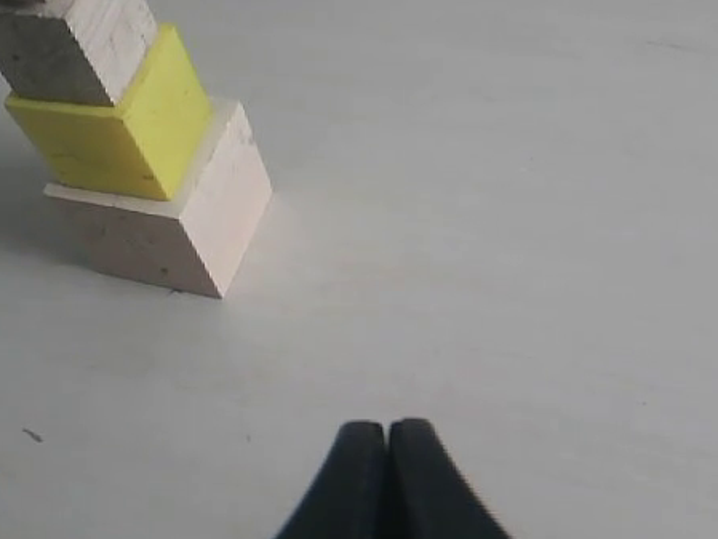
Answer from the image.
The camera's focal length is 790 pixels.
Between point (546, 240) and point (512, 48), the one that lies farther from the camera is point (512, 48).
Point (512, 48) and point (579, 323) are 21.4 cm apart.
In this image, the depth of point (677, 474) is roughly 36.5 cm.
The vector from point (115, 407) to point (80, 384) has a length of 2.7 cm.
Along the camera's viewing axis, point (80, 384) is 43.7 cm out.
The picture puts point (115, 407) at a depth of 42.6 cm.
